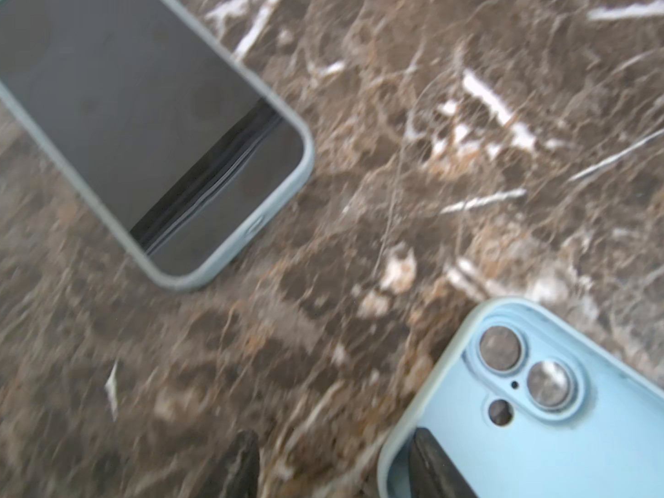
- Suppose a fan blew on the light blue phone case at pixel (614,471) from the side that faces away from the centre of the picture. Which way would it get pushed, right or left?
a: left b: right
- a
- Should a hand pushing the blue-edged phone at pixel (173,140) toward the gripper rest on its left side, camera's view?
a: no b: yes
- b
